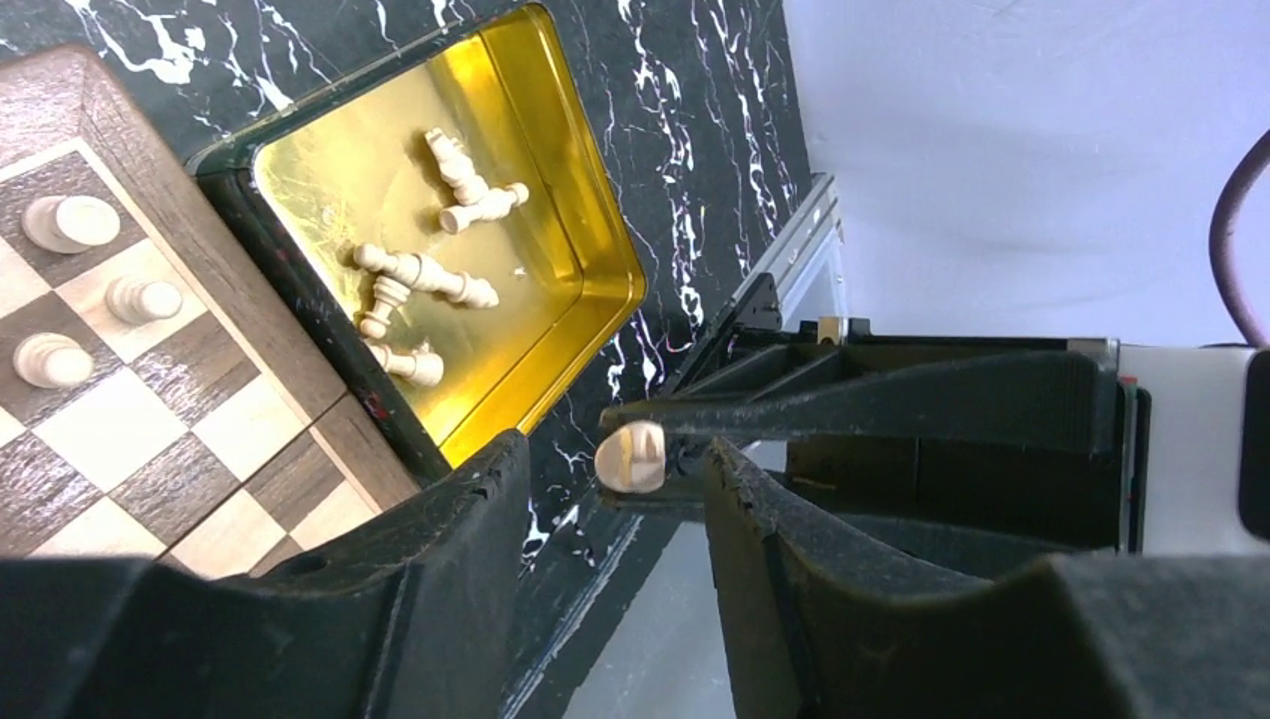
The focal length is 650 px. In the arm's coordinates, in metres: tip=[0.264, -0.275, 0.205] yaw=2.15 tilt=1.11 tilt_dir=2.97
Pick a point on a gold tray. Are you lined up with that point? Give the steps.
Gold tray: pixel (355, 190)
Spot straight below the gripper: (266, 370)
Offset right in the image ≈ 0.054 m
Offset up in the image ≈ 0.072 m
Image right, in the arm's axes = (cos(yaw), sin(yaw)) = (cos(2.15), sin(2.15)) = (-0.547, 0.837)
Image up, in the arm's axes = (-sin(yaw), cos(yaw)) = (-0.837, -0.547)
Move = offset right × image right + offset up × image up = 0.054 × (-0.547, 0.837) + 0.072 × (-0.837, -0.547) = (-0.090, 0.006) m
New position = tip + move = (0.264, -0.275) + (-0.090, 0.006) = (0.174, -0.269) m
Distance to move = √((-0.090)² + 0.006²) = 0.090 m
Lined up (within 0.02 m)? 0.090 ≥ 0.02, so no
